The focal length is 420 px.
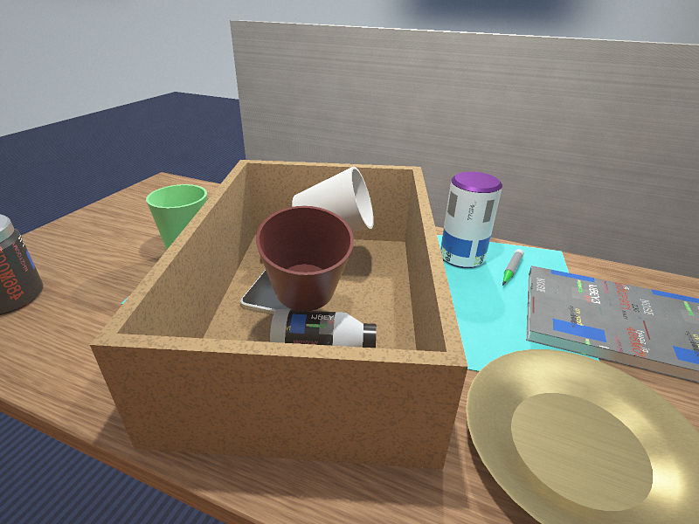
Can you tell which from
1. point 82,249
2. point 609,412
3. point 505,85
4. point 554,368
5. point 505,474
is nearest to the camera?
point 505,474

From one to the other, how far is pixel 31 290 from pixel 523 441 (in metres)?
0.57

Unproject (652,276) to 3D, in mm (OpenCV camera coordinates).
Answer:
(427, 20, 596)

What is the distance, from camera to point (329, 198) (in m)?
0.49

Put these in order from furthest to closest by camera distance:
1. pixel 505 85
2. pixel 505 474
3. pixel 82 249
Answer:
pixel 505 85 → pixel 82 249 → pixel 505 474

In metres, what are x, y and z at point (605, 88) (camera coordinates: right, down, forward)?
(0.474, -0.322, 0.785)

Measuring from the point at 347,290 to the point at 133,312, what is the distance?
276 millimetres

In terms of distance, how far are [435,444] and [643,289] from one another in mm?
388

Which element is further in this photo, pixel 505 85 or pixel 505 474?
pixel 505 85

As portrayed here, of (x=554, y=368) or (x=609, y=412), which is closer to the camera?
(x=609, y=412)

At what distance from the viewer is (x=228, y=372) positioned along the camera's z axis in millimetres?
300

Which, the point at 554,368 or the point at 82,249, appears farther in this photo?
the point at 82,249

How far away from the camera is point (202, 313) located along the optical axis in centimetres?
46.2

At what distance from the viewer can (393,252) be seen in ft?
2.06

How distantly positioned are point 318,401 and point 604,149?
2.656ft

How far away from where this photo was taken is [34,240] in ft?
2.12

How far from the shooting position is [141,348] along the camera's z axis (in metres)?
0.29

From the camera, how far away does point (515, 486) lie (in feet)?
1.05

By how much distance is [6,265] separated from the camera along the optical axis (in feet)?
1.57

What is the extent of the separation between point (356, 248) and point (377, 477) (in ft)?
1.16

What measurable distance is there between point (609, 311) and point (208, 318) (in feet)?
1.54

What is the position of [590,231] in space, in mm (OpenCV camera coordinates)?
(525, -66, 923)

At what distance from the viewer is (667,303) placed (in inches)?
20.34
